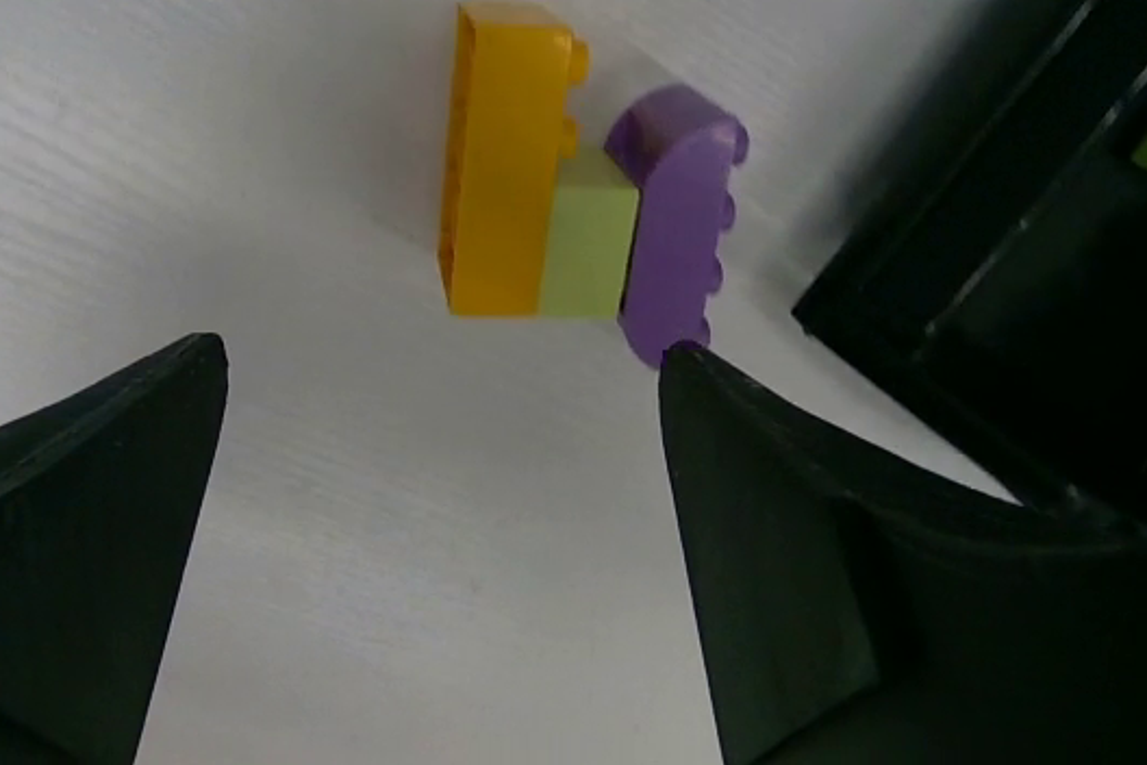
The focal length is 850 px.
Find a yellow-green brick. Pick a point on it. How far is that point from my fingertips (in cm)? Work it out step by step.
Where the fingertips would meet: pixel (436, 355), depth ≈ 14.9 cm
Yellow-green brick: pixel (594, 196), depth ≈ 17.8 cm
Ahead = object depth - fingertip depth = 17.8 - 14.9 = 2.9 cm
Right of the fingertips ≈ 3.2 cm
Down from the fingertips ≈ -3.0 cm
Distance = √(ahead² + right² + down²) = √(2.9² + 3.2² + (-3.0)²) = 5.3 cm
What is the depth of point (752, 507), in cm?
9.9
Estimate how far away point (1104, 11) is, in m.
0.17
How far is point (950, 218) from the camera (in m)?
0.18
